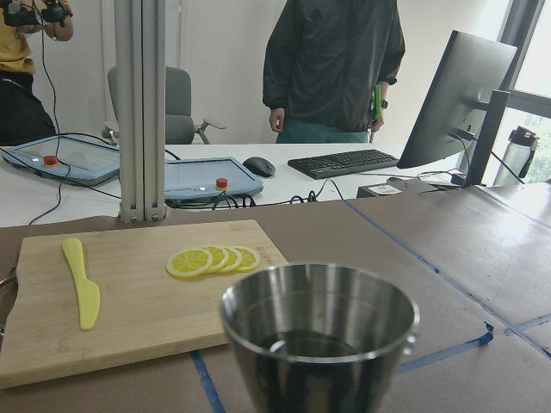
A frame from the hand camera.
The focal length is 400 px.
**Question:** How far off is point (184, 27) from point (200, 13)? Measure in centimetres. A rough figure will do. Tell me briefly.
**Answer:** The estimated distance from point (184, 27) to point (200, 13) is 12 cm.

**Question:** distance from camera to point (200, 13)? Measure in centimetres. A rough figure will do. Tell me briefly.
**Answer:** Point (200, 13) has a depth from the camera of 233 cm.

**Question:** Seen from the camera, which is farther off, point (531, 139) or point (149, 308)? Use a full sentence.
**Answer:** In terms of distance to the camera, between point (531, 139) and point (149, 308) the larger belongs to point (531, 139).

